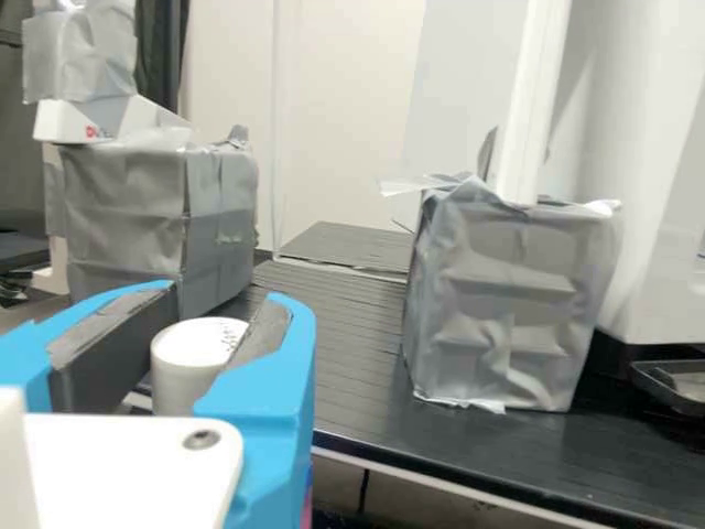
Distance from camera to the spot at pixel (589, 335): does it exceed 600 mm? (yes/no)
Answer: no
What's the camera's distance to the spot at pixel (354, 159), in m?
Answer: about 1.128 m
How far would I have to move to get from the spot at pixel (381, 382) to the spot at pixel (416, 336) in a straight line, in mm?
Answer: about 37 mm
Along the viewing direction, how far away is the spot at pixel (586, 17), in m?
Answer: about 0.302 m
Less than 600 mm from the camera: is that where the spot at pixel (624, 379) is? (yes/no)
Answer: yes
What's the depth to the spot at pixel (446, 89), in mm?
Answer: about 435 mm
